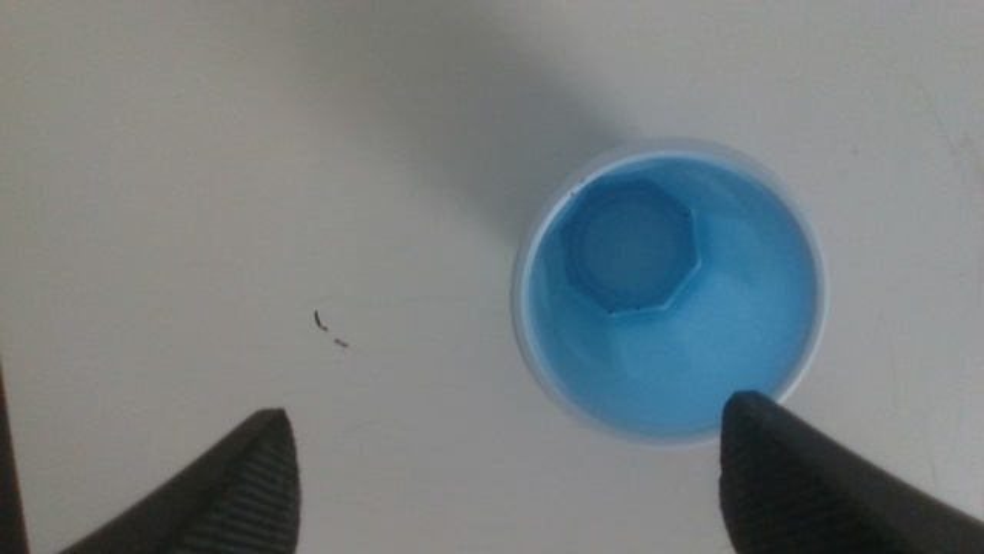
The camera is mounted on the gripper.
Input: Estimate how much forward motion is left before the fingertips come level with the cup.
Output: About 11.0 centimetres
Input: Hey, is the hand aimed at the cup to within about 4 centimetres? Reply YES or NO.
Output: NO
